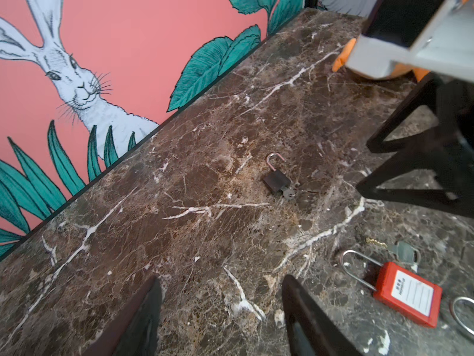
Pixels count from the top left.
Question: If this photo were mirrored horizontally, would the key at 402,251 appear to the right or left of the padlock at 276,180? Return JSON.
Answer: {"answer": "left"}

Question: A box must be placed so both the key at 402,251 and the padlock at 276,180 are to its right in the image. Which one should it sit just beside, the padlock at 276,180 or the key at 402,251? Return JSON.
Answer: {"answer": "the padlock"}

